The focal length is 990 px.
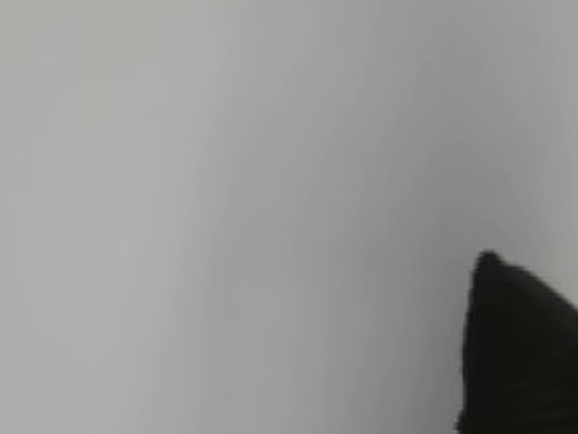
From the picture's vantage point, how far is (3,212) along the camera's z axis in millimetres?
404

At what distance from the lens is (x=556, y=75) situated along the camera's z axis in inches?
16.86

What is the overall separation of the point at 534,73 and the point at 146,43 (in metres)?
0.17

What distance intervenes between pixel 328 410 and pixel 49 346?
0.366 feet

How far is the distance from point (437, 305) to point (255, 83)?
118mm

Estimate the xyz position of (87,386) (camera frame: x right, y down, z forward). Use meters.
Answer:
(-0.079, 0.066, 0.390)

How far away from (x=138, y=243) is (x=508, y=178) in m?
0.15

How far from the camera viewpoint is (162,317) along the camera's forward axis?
398 mm

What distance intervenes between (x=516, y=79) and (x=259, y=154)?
114 millimetres

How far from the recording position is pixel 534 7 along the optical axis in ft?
1.43

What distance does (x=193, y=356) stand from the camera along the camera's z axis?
1.296ft

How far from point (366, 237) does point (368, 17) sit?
98 millimetres

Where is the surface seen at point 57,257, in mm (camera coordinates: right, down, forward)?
(-94, 17, 401)

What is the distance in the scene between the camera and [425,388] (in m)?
0.40

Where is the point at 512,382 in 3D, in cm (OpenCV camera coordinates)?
(2.4, 1.7, 11.1)

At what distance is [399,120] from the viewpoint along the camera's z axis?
421 millimetres

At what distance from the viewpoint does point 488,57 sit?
42.9 cm

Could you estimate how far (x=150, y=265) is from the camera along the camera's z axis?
0.40 m
